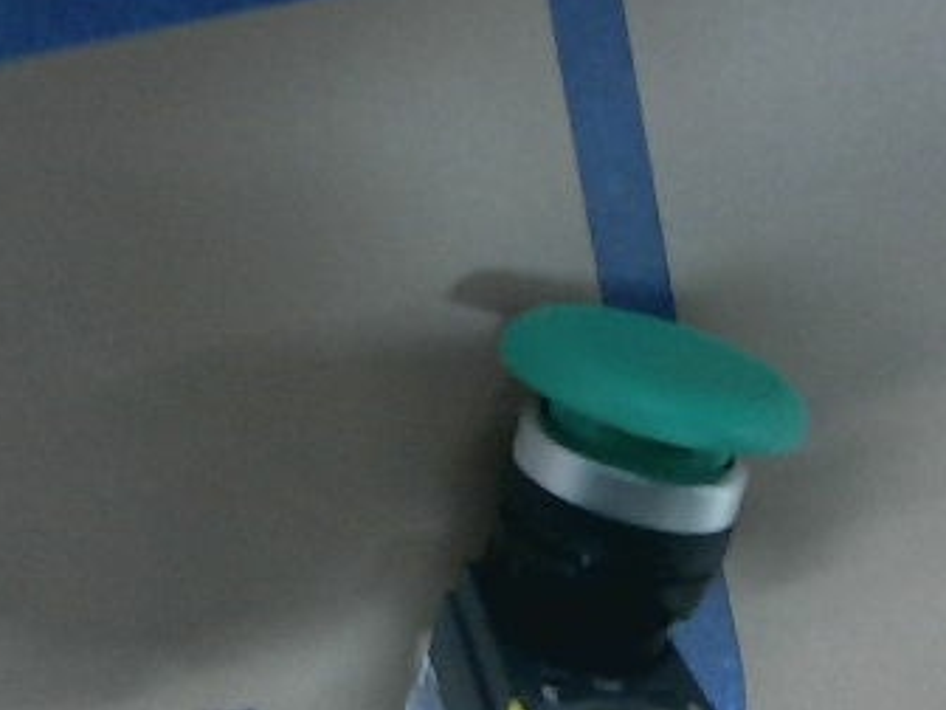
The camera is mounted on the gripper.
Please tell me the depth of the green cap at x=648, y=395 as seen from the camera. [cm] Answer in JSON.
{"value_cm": 15.4}

